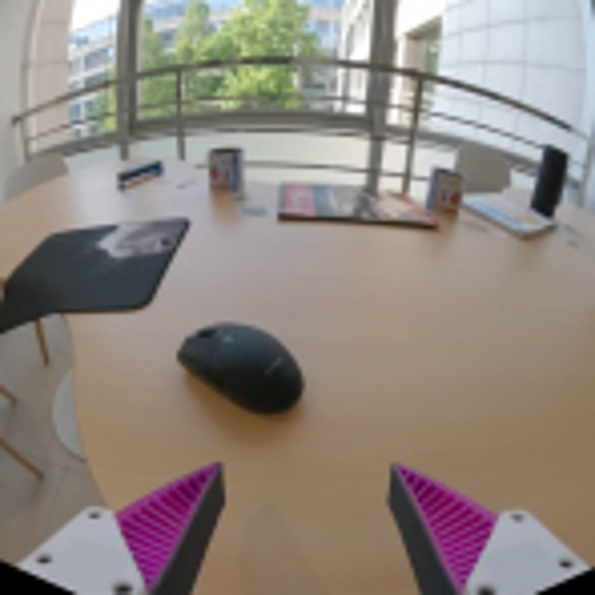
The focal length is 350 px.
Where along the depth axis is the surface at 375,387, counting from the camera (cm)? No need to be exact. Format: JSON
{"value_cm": 28}
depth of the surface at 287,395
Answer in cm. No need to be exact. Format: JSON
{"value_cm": 25}
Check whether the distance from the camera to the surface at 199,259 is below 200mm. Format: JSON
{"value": false}
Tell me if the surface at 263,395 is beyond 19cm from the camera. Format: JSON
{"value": true}
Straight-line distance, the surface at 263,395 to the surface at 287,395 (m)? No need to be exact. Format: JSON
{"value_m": 0.02}
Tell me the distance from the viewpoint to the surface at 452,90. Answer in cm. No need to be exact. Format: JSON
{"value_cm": 158}
